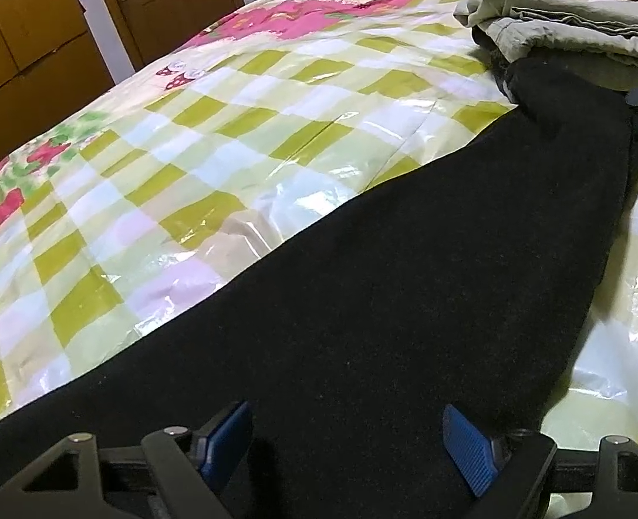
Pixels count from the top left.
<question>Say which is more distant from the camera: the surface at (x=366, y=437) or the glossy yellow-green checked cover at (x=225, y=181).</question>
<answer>the glossy yellow-green checked cover at (x=225, y=181)</answer>
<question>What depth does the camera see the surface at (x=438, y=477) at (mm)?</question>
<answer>127 millimetres</answer>
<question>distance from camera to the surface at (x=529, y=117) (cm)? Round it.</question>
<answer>28 centimetres</answer>
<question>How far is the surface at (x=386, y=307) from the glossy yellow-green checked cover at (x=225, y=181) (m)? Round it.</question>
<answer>0.22 metres</answer>
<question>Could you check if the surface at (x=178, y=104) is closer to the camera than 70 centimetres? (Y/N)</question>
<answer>Y</answer>
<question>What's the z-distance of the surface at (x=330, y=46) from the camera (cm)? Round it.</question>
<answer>52 centimetres</answer>
